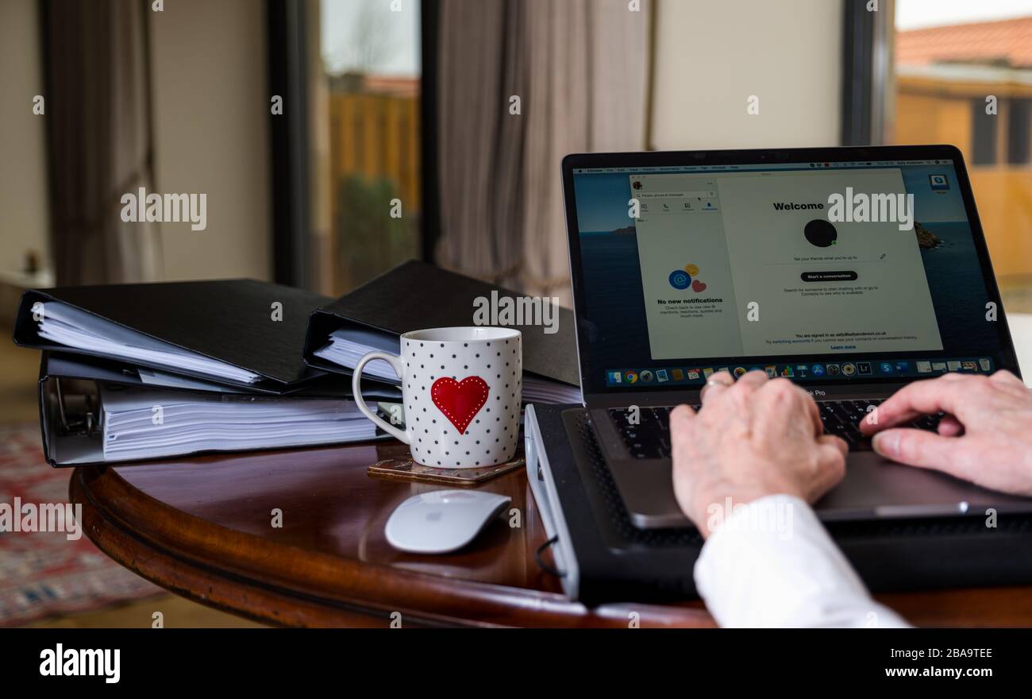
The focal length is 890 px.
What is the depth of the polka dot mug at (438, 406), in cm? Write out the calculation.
Endpoints: (352, 395), (521, 395)
Actual span ≈ 15.3 cm
Span in pixels = 521 - 352 = 169 px
Distance from the camera = focal length * actual span / span in pixels = 890 * 15.3 / 169 = 80.6 cm
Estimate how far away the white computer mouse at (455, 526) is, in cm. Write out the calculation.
Endpoints: (390, 515), (499, 515)
Actual span ≈ 7.7 cm
Span in pixels = 499 - 390 = 109 px
Distance from the camera = focal length * actual span / span in pixels = 890 * 7.7 / 109 = 62.9 cm
